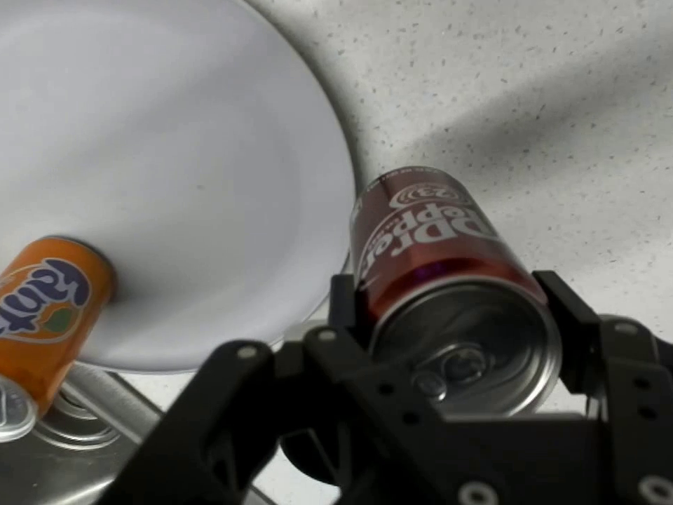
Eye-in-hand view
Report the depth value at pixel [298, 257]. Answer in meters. approximately 0.324 m
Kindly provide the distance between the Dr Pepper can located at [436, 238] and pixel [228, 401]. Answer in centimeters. approximately 7.8 cm
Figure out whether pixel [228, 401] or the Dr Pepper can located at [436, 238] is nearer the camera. pixel [228, 401]
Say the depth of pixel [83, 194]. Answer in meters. approximately 0.300 m
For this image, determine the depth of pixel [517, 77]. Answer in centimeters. approximately 27.2 cm
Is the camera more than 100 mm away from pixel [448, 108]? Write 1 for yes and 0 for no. 1
